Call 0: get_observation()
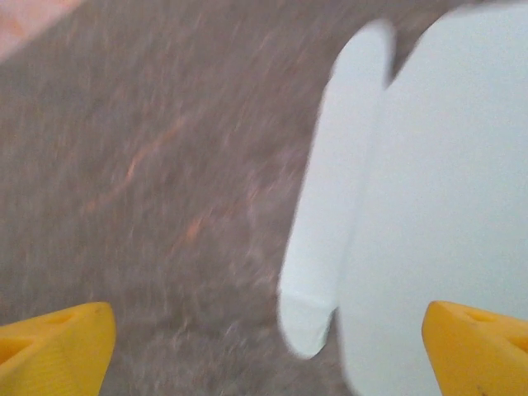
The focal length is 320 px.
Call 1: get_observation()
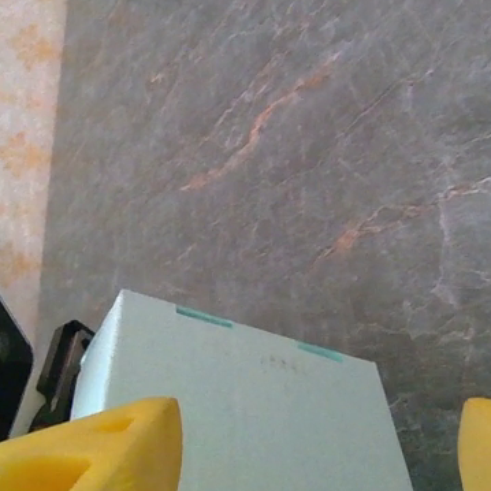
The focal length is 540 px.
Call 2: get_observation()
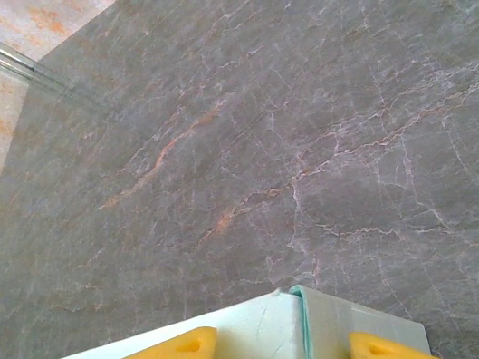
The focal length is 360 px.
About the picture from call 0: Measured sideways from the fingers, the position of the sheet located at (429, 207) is 8.9 cm right.
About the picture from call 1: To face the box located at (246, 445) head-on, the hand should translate 2.1 cm left and 4.9 cm down.
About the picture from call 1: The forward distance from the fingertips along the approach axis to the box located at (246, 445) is 3.8 cm.
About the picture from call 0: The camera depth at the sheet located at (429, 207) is 17.7 cm.
